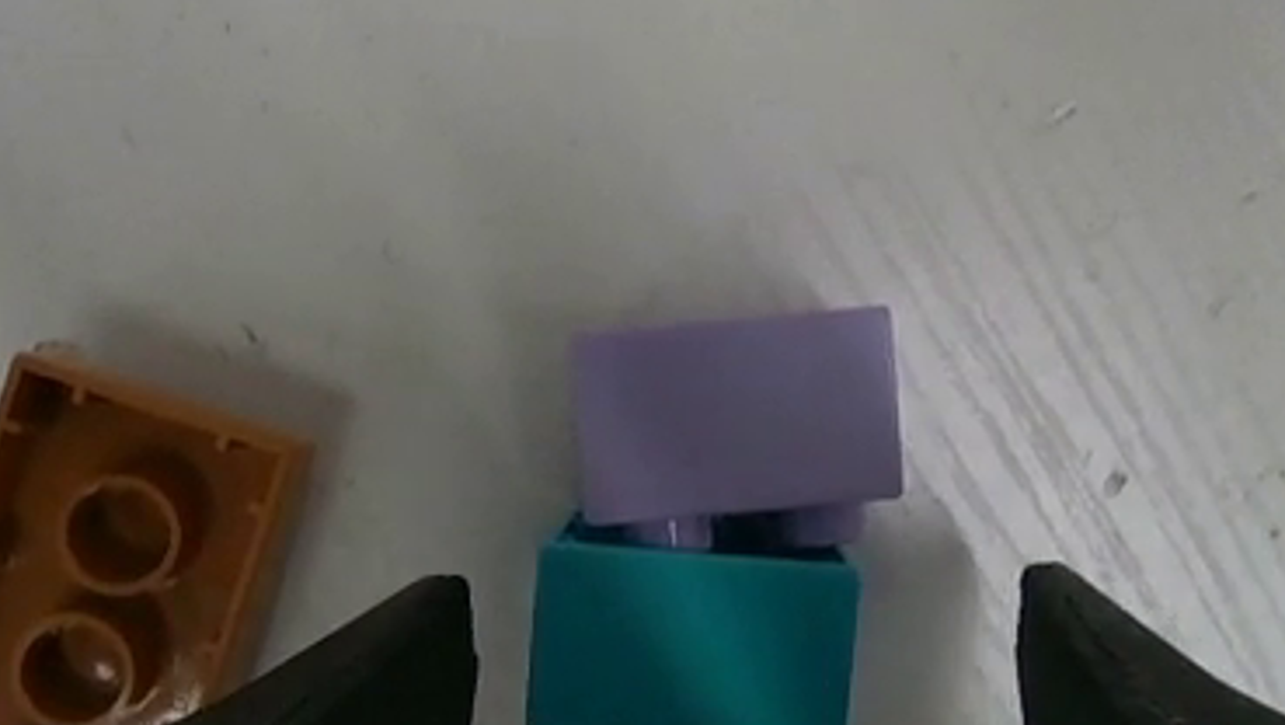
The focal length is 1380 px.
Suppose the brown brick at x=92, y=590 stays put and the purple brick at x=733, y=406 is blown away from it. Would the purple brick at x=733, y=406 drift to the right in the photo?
Yes
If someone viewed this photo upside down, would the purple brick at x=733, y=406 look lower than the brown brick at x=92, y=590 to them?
Yes
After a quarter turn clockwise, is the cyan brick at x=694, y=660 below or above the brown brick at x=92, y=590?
Below
